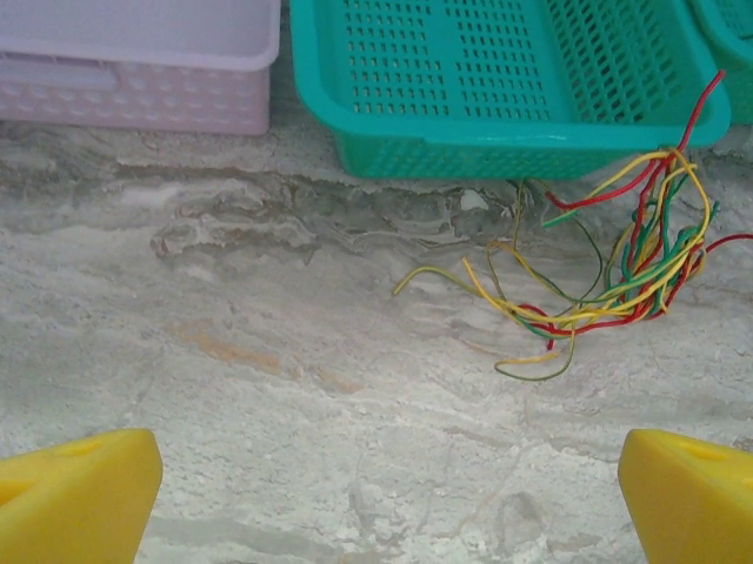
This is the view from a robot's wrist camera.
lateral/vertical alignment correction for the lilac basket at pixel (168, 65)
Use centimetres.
11.8 left / 7.1 up
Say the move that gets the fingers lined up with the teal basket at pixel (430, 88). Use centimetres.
3.3 right / 5.3 up
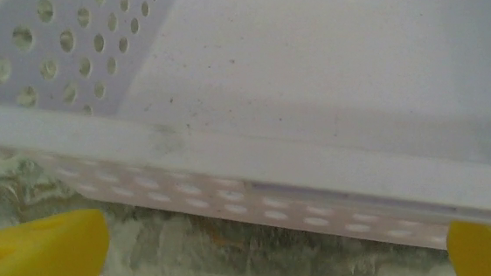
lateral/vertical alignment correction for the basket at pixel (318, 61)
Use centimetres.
2.6 right / 0.2 up
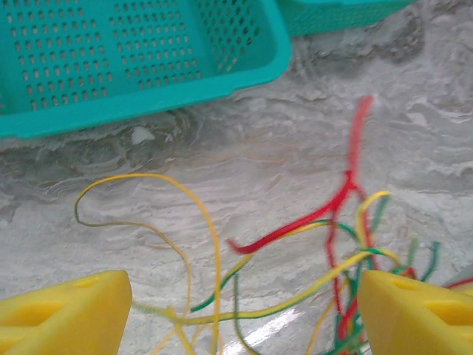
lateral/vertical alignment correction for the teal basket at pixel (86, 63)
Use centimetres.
15.9 left / 5.1 up
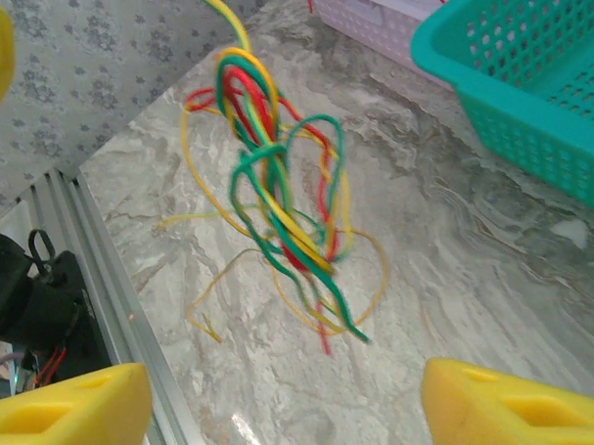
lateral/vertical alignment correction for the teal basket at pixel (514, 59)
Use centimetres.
17.5 right / 7.1 up
